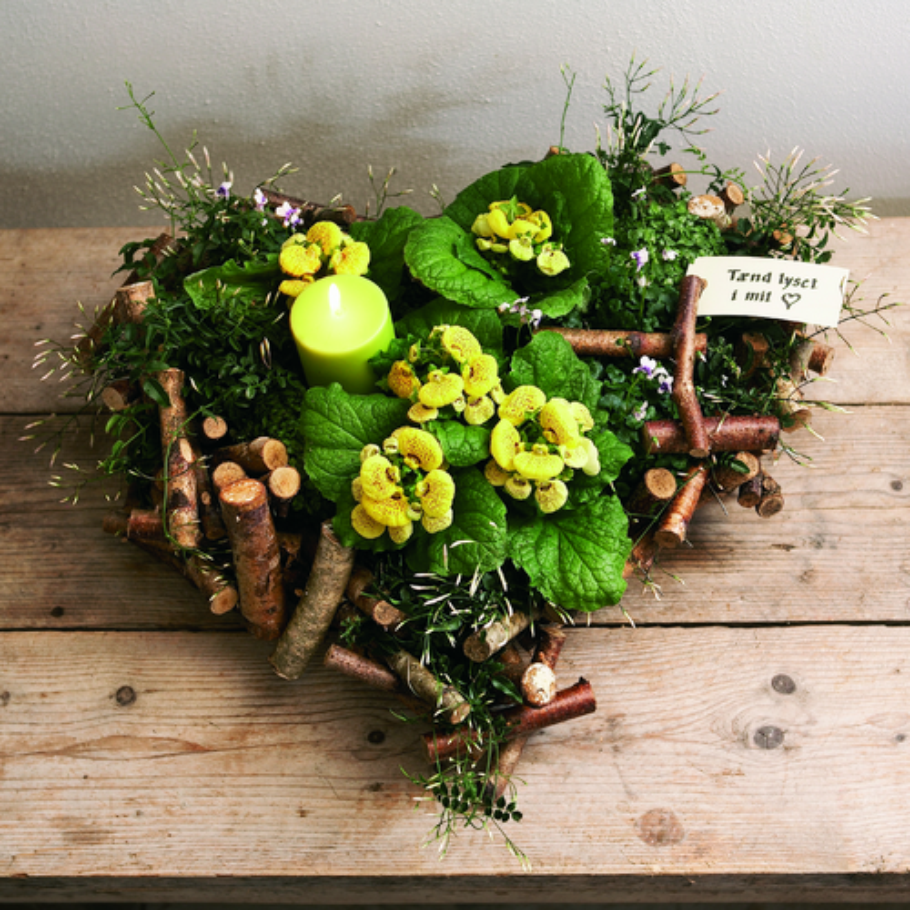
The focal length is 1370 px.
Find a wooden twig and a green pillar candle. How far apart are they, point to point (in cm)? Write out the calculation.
Wooden twig: at (688, 366), depth ≈ 95.4 cm
Green pillar candle: at (341, 332), depth ≈ 91.6 cm
Gap in the image plane ≈ 24.0 cm
Depth gap = 95.4 - 91.6 = 3.8 cm
Distance = sqrt(gap in the image plane^2 + depth gap^2) = sqrt(24.0^2 + 3.8^2) = 24.3 cm
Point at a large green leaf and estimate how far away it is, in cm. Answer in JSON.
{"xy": [344, 434], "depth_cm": 90.6}
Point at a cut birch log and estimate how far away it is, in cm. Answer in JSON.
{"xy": [255, 557], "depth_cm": 91.2}
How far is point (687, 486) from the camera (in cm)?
95.5
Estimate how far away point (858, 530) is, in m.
1.05
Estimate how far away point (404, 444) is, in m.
0.87
